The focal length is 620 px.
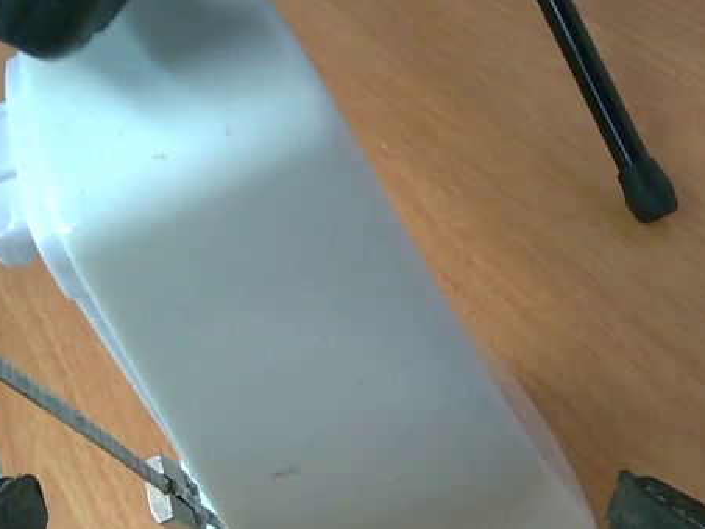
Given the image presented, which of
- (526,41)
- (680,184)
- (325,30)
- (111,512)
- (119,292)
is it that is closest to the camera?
(119,292)

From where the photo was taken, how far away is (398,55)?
1.229ft

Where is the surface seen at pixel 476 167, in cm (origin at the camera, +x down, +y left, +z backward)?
(-4.7, -6.1, -30.9)

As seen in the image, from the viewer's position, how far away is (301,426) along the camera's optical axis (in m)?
0.070

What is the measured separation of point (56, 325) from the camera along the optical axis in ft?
0.980

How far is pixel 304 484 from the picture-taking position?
77 millimetres

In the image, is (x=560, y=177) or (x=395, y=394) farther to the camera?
(x=560, y=177)

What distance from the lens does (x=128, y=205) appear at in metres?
0.049

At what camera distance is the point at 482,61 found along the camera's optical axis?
0.356m

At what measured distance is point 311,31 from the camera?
0.408 meters

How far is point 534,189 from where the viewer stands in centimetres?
29.3

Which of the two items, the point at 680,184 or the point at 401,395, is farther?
the point at 680,184

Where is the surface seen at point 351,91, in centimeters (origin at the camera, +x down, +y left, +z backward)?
(-10.1, 0.1, -36.3)

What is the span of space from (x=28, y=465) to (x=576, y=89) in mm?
320

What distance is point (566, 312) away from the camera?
0.827ft

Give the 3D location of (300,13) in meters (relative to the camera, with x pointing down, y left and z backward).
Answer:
(-0.171, 0.036, -0.423)

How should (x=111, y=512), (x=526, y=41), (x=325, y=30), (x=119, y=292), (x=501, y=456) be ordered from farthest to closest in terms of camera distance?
(x=325, y=30) → (x=526, y=41) → (x=111, y=512) → (x=501, y=456) → (x=119, y=292)

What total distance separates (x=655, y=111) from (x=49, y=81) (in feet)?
1.028

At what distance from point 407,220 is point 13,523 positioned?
234mm

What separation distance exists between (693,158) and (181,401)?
290 mm

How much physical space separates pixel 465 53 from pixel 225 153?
341 millimetres

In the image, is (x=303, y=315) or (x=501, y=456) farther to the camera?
(x=501, y=456)

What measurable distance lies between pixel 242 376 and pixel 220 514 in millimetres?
24
